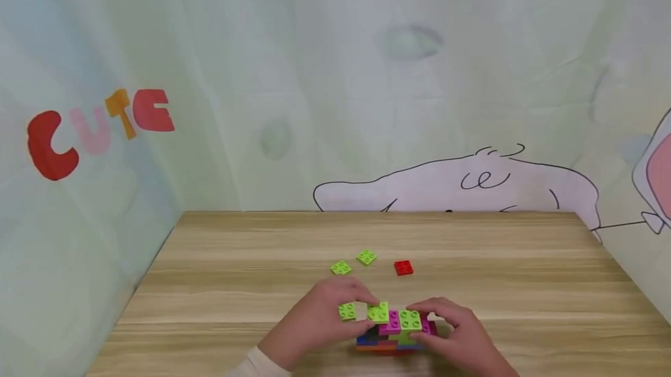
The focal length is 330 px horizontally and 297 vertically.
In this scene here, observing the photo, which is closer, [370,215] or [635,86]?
[635,86]

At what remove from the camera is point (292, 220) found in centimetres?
79.6

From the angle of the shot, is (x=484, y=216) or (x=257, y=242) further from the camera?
(x=484, y=216)

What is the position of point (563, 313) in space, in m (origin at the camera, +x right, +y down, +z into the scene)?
(0.421, 0.256, 0.610)

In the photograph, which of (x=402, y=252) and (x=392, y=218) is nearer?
(x=402, y=252)

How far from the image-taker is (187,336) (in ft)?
1.918

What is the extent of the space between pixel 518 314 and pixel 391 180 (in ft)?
1.252

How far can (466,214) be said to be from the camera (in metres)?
0.823

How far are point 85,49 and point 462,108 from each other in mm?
637

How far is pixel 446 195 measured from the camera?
80.2cm

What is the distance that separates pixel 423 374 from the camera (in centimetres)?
54.5

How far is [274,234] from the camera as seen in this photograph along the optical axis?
0.759m

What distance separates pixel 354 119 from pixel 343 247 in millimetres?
306

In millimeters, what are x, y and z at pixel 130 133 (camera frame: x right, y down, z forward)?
(-373, -111, 617)

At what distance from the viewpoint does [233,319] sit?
1.992 feet

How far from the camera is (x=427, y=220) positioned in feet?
2.652

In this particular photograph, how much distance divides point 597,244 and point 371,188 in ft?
1.769

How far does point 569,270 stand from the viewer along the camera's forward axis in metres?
0.690

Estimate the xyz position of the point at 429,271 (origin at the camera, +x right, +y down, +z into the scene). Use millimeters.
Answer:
(195, 189, 688)

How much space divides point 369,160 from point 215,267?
0.402m

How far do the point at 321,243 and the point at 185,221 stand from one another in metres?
0.322
